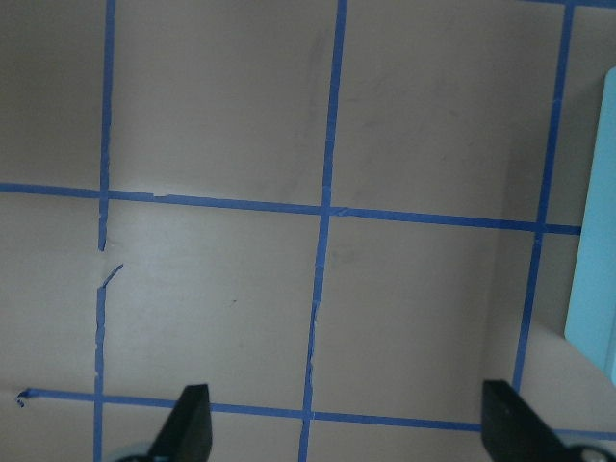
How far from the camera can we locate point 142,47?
1.559ft

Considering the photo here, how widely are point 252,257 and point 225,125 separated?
0.487 feet

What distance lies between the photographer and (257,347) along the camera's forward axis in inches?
20.28

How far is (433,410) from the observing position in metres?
0.522

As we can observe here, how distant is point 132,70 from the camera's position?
18.83 inches

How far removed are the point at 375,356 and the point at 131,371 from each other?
0.286 metres

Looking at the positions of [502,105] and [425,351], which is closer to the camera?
[502,105]

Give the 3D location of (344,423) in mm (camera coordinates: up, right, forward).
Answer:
(-232, 36, 525)

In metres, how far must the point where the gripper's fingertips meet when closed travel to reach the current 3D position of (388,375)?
0.382

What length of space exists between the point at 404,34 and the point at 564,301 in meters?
0.346

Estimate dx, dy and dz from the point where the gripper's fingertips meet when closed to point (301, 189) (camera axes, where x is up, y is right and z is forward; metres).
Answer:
(0.103, -0.024, 0.332)

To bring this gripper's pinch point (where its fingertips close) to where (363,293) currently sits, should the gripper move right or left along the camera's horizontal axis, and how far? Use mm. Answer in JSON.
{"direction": "right", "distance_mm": 45}

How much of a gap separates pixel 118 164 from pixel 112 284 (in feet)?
0.449

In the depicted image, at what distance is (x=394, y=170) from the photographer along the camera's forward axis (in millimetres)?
488

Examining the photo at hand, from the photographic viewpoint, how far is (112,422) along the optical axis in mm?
528

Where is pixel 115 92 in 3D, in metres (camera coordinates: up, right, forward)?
(0.147, -0.214, 0.481)

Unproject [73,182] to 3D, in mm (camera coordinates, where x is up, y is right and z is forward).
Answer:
(51, -267, 494)

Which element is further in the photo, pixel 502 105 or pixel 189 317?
pixel 189 317

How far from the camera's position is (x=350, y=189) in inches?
19.34

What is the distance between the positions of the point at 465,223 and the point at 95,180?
0.413 meters

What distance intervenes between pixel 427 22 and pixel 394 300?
0.995 ft

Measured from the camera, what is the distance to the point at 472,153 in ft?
1.591

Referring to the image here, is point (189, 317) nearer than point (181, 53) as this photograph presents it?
No

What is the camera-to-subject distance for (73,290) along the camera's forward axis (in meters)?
0.509

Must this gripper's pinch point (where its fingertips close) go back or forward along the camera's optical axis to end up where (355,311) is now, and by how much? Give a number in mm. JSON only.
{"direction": "forward", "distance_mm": 349}
